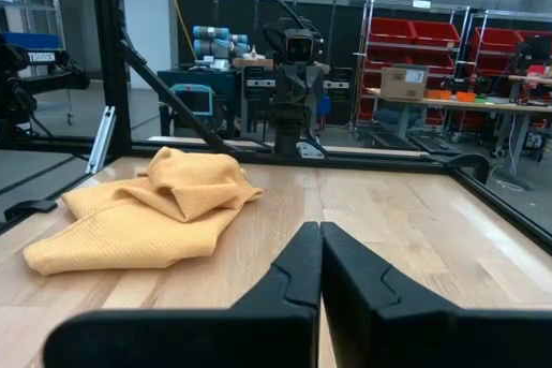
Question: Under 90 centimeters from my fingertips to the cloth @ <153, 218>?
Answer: yes

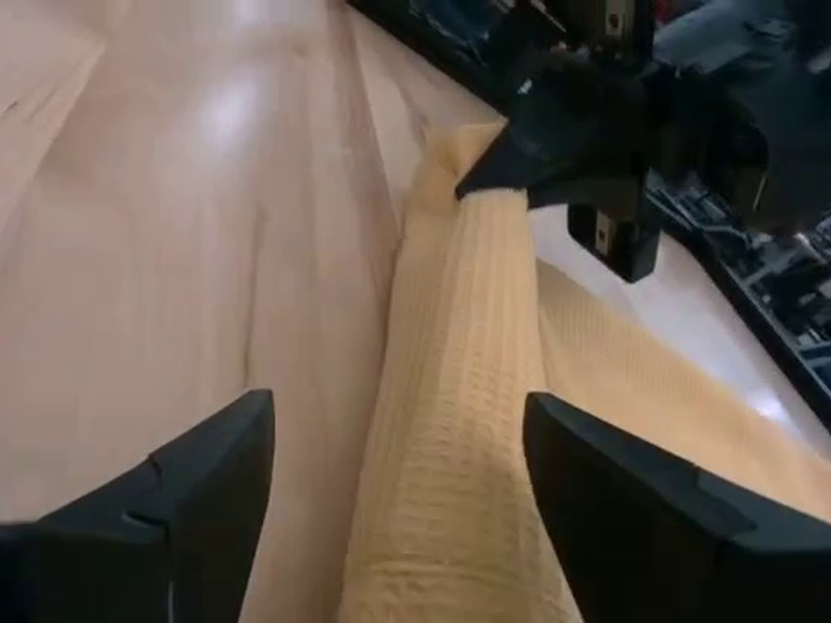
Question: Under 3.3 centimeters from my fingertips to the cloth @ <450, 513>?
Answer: yes

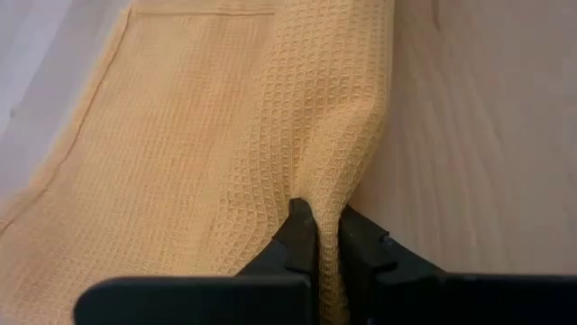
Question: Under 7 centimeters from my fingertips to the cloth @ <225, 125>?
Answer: no

